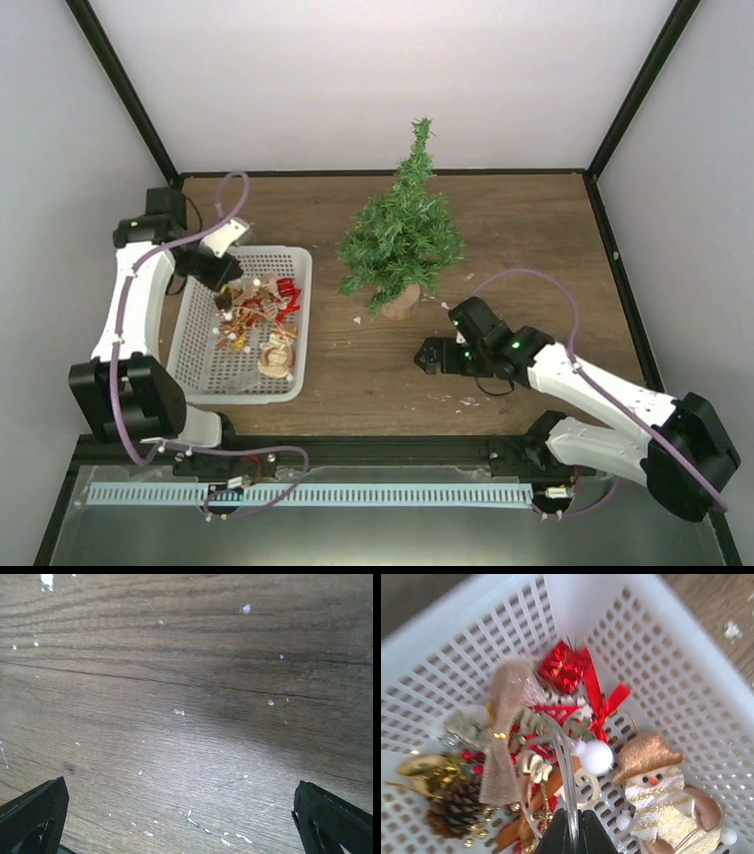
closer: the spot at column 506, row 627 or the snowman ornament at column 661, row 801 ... The spot at column 506, row 627
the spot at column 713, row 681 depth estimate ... 18.5 cm
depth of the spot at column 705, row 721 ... 21.3 cm
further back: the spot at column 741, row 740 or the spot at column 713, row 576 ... The spot at column 713, row 576
